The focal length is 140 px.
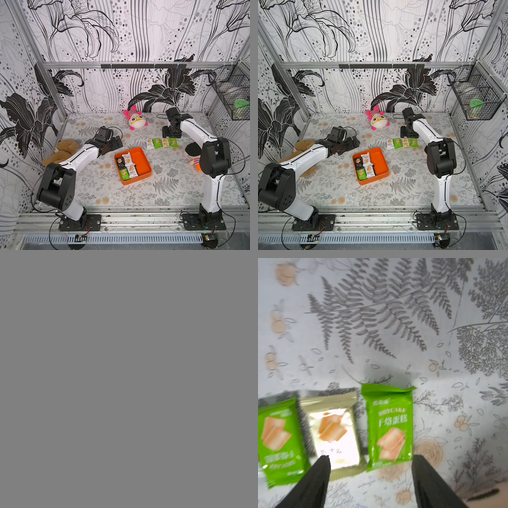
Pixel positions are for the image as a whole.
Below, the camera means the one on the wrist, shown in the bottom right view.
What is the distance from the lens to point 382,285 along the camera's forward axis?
0.426ft

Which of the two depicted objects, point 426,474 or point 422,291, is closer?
point 426,474

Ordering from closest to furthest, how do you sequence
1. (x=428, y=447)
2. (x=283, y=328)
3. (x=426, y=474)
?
(x=426, y=474), (x=283, y=328), (x=428, y=447)

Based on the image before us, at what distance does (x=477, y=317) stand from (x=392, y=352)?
87mm

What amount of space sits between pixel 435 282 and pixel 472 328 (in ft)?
0.181

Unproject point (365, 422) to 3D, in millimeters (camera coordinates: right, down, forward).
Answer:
(-20, 40, 150)

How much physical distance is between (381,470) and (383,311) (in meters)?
0.159

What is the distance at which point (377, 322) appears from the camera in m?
0.135

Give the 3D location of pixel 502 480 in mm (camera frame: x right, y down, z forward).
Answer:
(138, 106, 176)

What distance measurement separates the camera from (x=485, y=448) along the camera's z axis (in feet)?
0.549

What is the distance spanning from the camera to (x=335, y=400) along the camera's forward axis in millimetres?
135

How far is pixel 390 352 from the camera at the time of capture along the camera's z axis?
14.1cm

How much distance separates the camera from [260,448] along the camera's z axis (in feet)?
0.421

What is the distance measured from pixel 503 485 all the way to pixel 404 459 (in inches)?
3.74

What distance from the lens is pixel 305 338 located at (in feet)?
0.428

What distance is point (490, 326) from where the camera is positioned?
146 millimetres

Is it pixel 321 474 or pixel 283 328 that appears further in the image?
pixel 283 328
